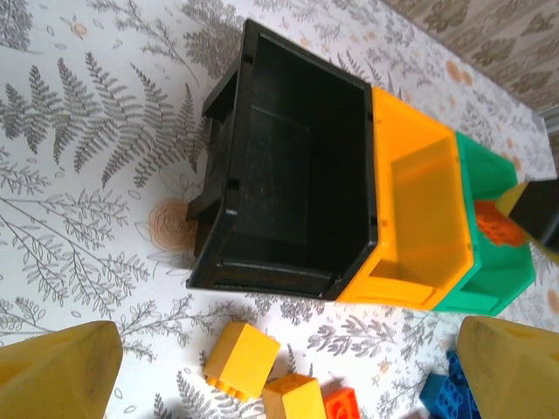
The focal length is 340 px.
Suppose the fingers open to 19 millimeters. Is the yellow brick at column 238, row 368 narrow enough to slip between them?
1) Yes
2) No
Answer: 2)
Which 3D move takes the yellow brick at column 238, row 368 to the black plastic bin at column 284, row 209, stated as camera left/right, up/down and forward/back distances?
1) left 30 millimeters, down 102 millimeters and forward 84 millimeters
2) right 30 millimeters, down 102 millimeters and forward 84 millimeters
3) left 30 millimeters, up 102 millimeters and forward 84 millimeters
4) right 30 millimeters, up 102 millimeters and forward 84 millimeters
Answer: 4)
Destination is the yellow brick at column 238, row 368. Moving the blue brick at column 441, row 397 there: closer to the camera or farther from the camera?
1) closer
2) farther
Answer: 1)
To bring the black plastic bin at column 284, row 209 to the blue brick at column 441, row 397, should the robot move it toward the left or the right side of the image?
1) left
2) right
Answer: 2)
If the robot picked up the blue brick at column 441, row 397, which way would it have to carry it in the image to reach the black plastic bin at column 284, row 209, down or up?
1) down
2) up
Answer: 2)
